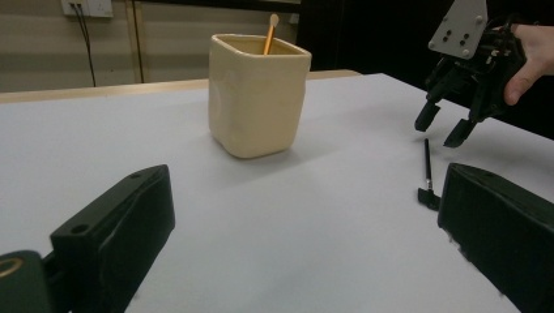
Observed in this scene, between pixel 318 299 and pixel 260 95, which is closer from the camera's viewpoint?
pixel 318 299

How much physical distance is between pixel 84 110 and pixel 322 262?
0.326 m

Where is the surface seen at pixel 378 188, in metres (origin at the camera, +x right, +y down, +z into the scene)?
(0.105, 0.033, 0.290)

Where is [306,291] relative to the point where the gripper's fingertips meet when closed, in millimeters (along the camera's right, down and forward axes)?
(9, 81, 70)

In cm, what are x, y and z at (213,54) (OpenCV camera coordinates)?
(-6.0, -9.8, 27.2)

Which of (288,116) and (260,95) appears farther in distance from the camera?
(288,116)

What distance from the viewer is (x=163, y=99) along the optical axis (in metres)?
0.393

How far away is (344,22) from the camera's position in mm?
1433

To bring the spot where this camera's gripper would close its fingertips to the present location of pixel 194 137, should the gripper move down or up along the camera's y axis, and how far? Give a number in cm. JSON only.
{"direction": "up", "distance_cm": 2.8}

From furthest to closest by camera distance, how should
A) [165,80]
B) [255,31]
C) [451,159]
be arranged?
[255,31], [165,80], [451,159]

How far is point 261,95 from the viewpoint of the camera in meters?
0.254

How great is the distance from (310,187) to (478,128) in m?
0.375

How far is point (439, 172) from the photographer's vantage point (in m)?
0.336

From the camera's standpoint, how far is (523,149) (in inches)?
16.81

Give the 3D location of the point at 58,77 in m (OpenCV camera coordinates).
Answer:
(-0.919, -0.331, 1.182)

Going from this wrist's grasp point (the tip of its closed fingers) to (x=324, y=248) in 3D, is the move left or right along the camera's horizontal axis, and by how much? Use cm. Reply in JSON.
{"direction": "right", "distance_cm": 2.6}

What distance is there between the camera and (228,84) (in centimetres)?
25.9

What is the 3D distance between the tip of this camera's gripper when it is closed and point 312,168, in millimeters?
192

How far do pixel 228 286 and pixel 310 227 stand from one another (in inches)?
3.23

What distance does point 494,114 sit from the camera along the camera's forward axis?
319 millimetres

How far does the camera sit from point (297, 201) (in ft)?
0.835

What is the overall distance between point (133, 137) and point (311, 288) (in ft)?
0.781

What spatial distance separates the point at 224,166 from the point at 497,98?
0.308m

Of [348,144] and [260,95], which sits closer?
[260,95]

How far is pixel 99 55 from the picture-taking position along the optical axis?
1.239 m

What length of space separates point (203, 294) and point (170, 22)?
147.1 centimetres

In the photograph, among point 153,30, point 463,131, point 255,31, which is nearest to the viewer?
point 463,131
